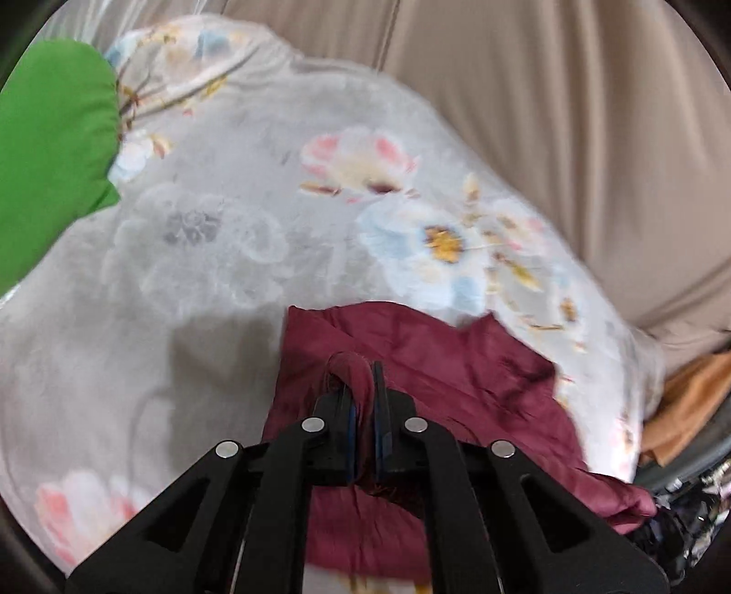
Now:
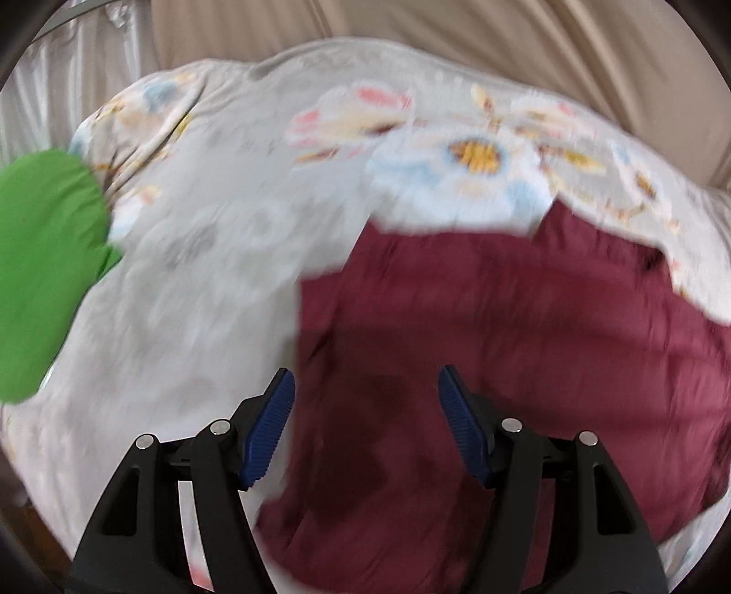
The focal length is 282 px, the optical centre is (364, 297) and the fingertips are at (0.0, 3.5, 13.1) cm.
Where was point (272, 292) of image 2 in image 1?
[258, 308]
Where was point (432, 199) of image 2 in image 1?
[397, 271]
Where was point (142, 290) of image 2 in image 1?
[135, 250]
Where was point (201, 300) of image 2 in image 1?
[196, 288]
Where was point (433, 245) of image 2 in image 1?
[385, 311]
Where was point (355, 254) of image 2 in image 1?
[331, 299]
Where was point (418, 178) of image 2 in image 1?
[393, 247]
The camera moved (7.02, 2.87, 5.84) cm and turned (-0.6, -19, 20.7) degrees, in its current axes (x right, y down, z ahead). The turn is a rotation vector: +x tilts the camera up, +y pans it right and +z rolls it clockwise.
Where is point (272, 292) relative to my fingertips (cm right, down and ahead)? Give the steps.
Match in image 1: (258, 308)
Lens distortion: small
With the camera's turn undone = (258, 308) rotated by (0.6, 19, -20.7) degrees = (364, 323)
Disparity in x = 364 - 272 = 92 px
Pixels from centre = 364 - 364 = 0 px
Depth = (focal length · move right - pixels from centre · move ahead) / disparity = (282 · 7.02 - 0 · 5.84) / 92 = (1979.64 - 0) / 92 = 1979.64 / 92 = 21.5 cm
Right of the camera ≈ -7.3 cm
Down from the camera ≈ -0.4 cm
Offset = (right, down, depth) - fingertips = (-7.3, -0.4, 21.5) - (0.0, 3.5, 13.1) = (-7.3, -3.9, 8.4) cm
Between the fingers? no
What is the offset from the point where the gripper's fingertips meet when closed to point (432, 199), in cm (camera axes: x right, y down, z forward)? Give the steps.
Match in image 1: (397, 271)
Lens distortion: too large to triangulate
Estimated depth ≈ 26.8 cm
Right of the camera ≈ 6.9 cm
Down from the camera ≈ -9.9 cm
Offset = (right, down, depth) - fingertips = (6.9, -9.9, 26.8) - (0.0, 3.5, 13.1) = (6.9, -13.4, 13.7) cm
Between the fingers? no
